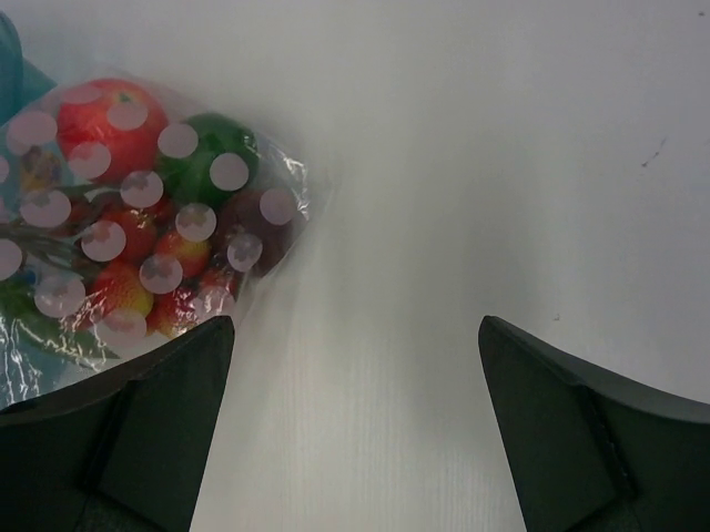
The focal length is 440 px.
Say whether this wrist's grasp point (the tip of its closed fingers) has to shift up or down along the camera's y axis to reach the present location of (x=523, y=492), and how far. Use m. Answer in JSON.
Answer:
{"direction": "down", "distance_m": 0.039}

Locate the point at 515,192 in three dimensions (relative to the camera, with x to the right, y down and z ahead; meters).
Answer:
(0.113, -0.057, 0.315)

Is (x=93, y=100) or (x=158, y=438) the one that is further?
(x=93, y=100)

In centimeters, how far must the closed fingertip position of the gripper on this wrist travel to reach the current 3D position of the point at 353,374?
19.0

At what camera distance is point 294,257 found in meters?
0.35

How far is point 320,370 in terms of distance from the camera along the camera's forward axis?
335 mm

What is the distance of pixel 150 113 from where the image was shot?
1.005ft

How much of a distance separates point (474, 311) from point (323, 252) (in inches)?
4.85

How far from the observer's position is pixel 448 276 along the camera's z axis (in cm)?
32.0

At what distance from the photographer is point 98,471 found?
0.243 ft

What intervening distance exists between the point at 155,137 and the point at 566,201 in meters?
0.29

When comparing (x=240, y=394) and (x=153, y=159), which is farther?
(x=240, y=394)

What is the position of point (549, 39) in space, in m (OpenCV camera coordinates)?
(0.141, -0.172, 0.319)

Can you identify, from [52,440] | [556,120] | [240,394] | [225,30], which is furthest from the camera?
[225,30]

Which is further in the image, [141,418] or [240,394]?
[240,394]

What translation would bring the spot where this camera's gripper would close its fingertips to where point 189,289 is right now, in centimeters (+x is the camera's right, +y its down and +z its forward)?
(-11.0, -0.7, 13.6)

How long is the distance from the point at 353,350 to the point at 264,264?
0.09 m

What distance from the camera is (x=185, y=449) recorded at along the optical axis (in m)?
0.11

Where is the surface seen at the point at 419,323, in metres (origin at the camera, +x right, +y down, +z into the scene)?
(0.045, 0.039, 0.322)

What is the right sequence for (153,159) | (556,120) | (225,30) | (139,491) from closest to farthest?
(139,491) < (153,159) < (556,120) < (225,30)

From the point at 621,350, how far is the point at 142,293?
318mm

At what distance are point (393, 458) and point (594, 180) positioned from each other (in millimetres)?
246

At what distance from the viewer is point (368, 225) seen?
0.34 meters

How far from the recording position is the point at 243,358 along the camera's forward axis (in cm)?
35.0

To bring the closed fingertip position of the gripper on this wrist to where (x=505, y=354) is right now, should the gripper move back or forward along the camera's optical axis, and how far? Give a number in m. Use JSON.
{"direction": "back", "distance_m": 0.023}

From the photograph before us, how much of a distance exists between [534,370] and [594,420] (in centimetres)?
2.6

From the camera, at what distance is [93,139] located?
28.8cm
